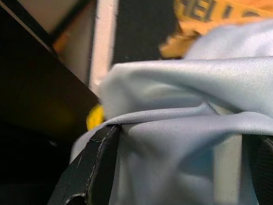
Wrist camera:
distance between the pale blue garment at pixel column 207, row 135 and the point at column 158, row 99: 0.028 metres
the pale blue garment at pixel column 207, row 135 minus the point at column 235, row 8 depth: -0.102 metres
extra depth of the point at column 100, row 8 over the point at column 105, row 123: 0.849 metres
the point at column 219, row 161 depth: 0.093 metres
